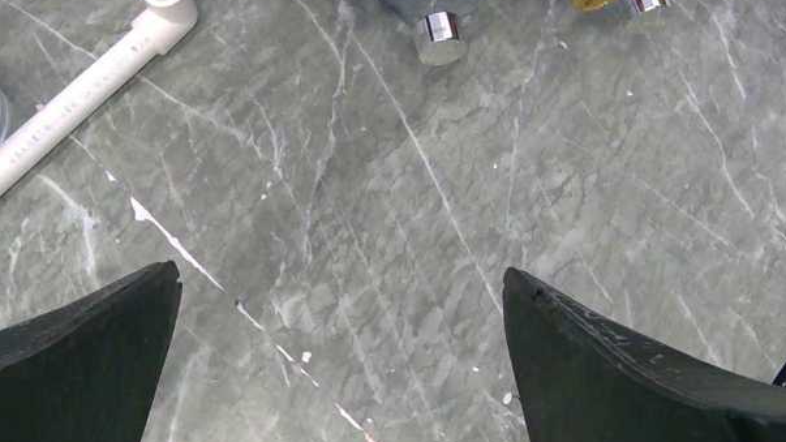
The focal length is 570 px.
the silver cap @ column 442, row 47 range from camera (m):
0.382
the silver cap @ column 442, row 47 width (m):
0.029
